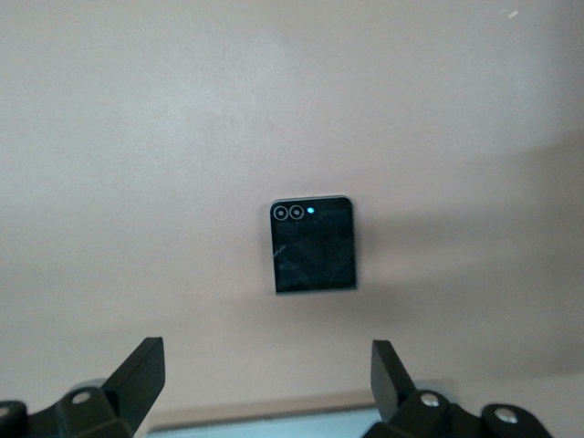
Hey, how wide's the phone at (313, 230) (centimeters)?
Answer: 7.0cm
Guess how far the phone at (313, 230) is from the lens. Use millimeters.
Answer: 308mm
